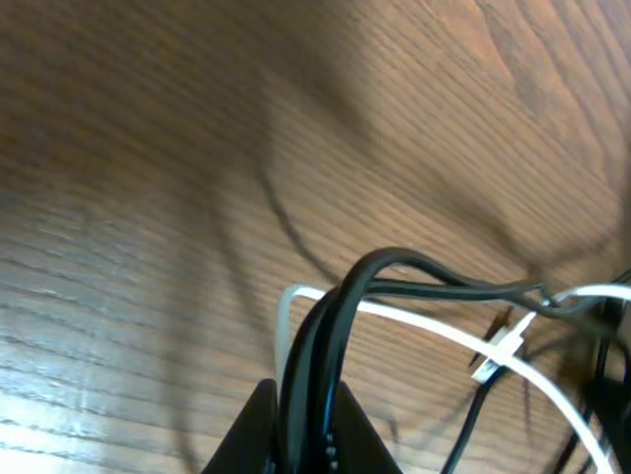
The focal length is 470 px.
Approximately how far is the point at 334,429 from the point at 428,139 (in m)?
0.126

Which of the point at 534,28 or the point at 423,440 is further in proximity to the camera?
the point at 423,440

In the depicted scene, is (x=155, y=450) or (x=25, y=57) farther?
(x=155, y=450)

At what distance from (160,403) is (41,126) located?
87 mm

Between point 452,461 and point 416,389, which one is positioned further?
point 452,461

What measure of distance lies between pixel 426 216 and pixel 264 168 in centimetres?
7.2

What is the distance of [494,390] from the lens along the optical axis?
236 millimetres

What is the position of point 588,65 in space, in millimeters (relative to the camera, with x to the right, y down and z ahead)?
(122, -76, 211)

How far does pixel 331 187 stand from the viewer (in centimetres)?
15.6

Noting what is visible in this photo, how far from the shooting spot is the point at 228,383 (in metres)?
0.154

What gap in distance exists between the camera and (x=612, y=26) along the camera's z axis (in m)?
0.214

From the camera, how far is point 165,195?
0.129 m

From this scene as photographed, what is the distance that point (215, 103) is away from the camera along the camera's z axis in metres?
0.129

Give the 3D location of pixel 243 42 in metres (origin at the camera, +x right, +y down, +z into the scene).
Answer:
(-0.020, -0.054, 0.129)

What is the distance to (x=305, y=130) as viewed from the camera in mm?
146

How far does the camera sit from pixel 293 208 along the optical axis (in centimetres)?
15.0

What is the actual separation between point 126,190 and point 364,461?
9.3 centimetres

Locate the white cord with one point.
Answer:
(416,322)
